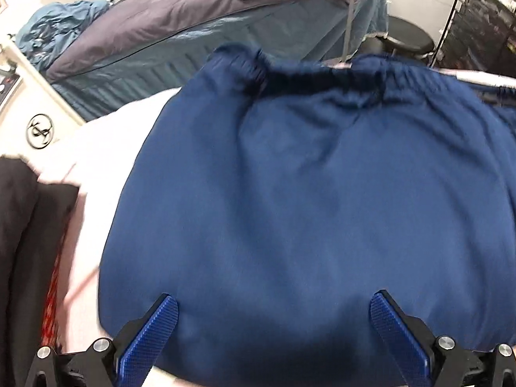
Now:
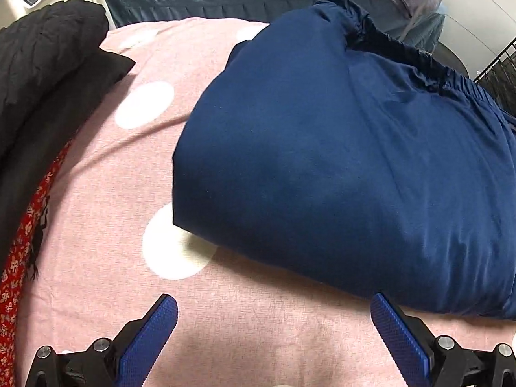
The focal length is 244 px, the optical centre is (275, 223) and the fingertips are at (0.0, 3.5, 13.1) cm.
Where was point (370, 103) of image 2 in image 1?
[274, 181]
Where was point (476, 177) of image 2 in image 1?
[442, 213]
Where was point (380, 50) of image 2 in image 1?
[290, 89]
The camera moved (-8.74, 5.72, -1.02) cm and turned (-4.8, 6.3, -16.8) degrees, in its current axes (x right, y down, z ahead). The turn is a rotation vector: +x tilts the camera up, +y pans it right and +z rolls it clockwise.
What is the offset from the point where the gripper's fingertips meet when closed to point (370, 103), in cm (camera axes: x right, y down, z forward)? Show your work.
In image 1: (274, 181)
Lens distortion: too large to triangulate
Depth by eye ≈ 17.9 cm
Right of the camera ≈ 8.1 cm
Down from the camera ≈ -10.3 cm
Offset = (right, down, depth) - fingertips = (8.1, -10.3, 17.9) - (0.0, 3.5, 13.1) = (8.1, -13.8, 4.8) cm
Between the fingers? no
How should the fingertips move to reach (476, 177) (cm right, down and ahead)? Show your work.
In image 1: (442, 213)
Lens distortion: too large to triangulate
Depth by eye ≈ 18.1 cm
Right of the camera ≈ 20.5 cm
Down from the camera ≈ -4.6 cm
Offset = (right, down, depth) - fingertips = (20.5, -4.6, 18.1) - (0.0, 3.5, 13.1) = (20.5, -8.1, 5.0) cm
Between the fingers? no
